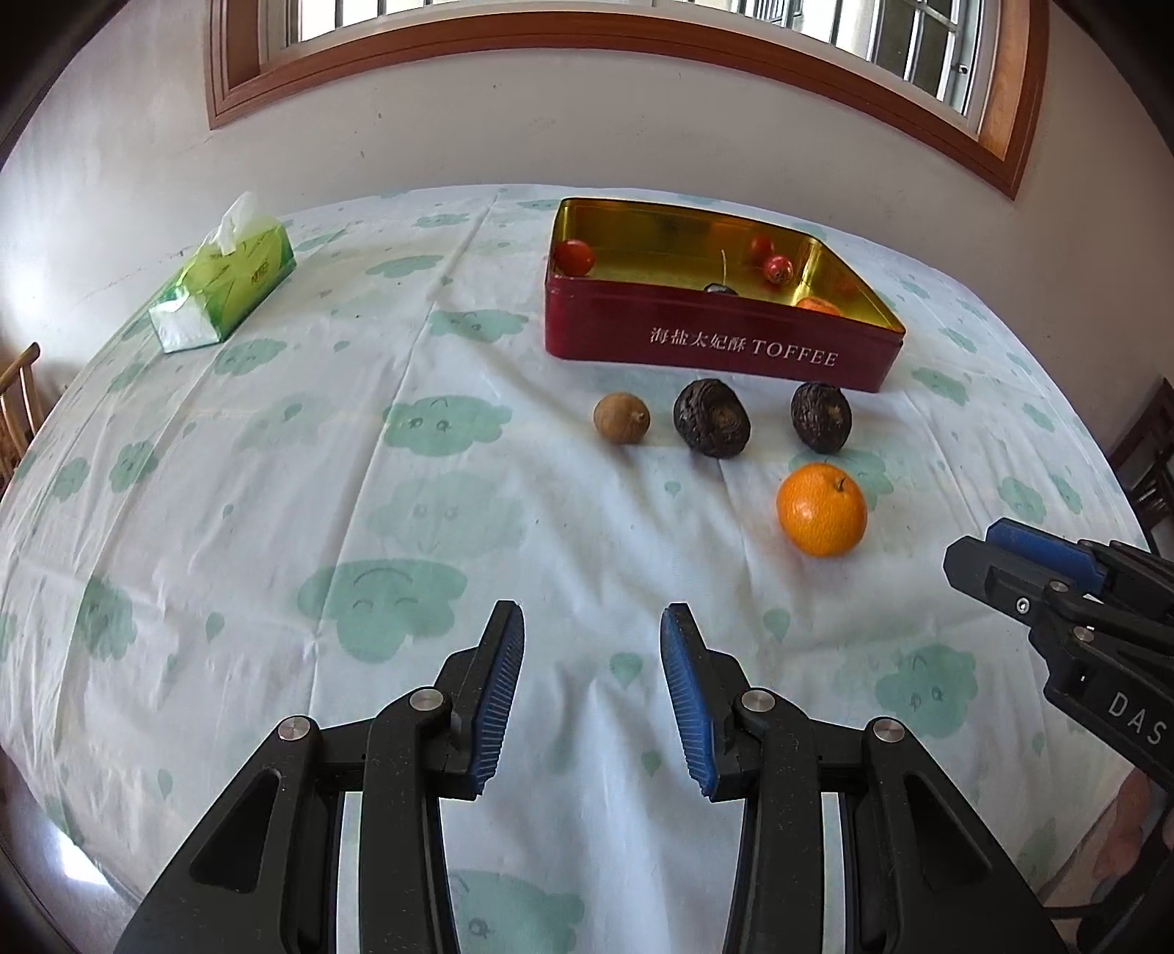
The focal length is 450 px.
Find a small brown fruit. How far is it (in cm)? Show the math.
Pixel: (621, 419)
Opposite edges: (593, 418), (649, 418)
Apparent size = 649 − 593 = 56 px
True size ≈ 2.6 cm
Depth = focal length × true size / apparent size = 450 × 2.6 / 56 = 20.9 cm
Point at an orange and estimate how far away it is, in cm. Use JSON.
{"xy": [821, 508], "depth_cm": 16.5}
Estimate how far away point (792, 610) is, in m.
0.165
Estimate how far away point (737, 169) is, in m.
0.551
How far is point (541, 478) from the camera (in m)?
0.197
